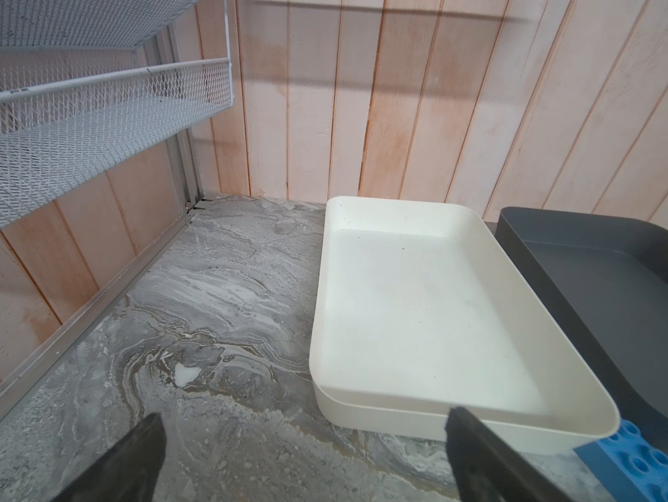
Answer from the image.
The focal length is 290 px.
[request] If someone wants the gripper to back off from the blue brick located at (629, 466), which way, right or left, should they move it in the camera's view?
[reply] left
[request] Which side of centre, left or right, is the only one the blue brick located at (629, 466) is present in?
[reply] right
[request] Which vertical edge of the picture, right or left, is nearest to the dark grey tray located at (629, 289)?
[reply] right
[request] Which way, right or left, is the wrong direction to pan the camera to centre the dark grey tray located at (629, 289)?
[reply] left
